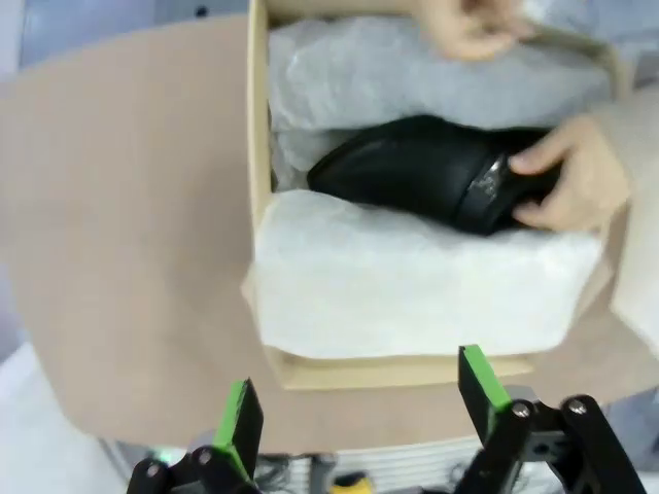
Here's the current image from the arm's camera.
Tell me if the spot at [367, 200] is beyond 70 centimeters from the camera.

Nope

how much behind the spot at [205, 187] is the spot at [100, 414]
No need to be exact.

Approximately 11 centimeters

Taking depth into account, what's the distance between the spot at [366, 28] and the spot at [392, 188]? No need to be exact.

Approximately 14 centimeters

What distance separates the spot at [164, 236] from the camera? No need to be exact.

Approximately 41 centimeters

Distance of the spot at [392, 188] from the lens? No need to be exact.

Approximately 33 centimeters

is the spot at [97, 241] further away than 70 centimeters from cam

Nope

